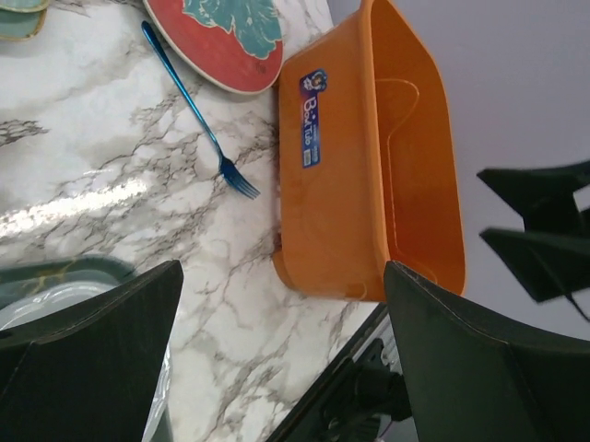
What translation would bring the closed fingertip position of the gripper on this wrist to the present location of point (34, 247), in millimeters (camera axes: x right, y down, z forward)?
(-191, -2, 118)

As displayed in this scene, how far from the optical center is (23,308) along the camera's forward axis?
23.6 cm

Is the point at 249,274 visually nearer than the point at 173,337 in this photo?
No

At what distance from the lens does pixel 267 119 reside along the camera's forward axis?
19.54 inches

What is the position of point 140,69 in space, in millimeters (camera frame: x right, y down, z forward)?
(-156, -155, 356)

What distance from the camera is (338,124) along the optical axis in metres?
0.400

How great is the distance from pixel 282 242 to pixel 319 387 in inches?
8.46

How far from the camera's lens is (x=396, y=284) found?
13.3 centimetres

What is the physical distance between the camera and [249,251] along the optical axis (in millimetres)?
436

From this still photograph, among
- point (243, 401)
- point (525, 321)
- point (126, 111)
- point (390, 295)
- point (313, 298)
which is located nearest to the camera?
point (390, 295)

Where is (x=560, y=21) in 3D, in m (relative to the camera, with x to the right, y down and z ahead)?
(0.397, -0.308, 0.539)

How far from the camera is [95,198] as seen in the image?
1.005 ft

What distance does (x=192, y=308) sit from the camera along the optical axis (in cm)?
36.4

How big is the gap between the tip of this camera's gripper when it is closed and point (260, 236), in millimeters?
307

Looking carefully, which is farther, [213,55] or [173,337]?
[213,55]

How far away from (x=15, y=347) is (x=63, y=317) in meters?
0.025

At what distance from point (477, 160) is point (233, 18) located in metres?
0.482

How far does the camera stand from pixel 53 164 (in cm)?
28.5

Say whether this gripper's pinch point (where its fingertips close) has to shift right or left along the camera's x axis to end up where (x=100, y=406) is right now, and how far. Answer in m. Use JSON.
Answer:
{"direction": "left", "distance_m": 0.044}

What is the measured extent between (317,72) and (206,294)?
290 millimetres

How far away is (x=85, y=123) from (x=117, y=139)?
2.9 cm

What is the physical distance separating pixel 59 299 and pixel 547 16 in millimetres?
726

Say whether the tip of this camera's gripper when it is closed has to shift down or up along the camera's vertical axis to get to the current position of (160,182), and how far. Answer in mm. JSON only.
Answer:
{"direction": "up", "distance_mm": 61}

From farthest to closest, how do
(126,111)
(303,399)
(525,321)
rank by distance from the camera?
(525,321)
(303,399)
(126,111)

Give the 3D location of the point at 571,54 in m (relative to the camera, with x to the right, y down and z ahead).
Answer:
(0.417, -0.260, 0.544)

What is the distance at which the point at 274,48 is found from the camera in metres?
0.493

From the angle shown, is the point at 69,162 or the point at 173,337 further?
the point at 173,337
